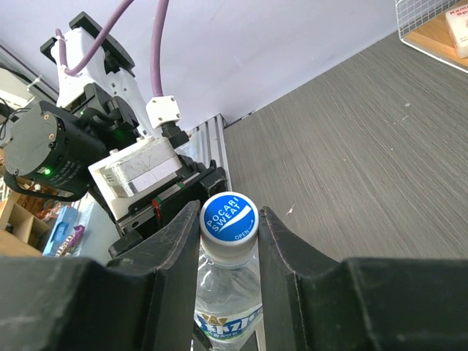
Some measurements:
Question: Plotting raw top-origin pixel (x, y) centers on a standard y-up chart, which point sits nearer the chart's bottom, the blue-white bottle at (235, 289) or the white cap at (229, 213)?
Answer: the white cap

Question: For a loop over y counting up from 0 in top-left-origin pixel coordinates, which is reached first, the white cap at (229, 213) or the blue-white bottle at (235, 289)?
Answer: the white cap

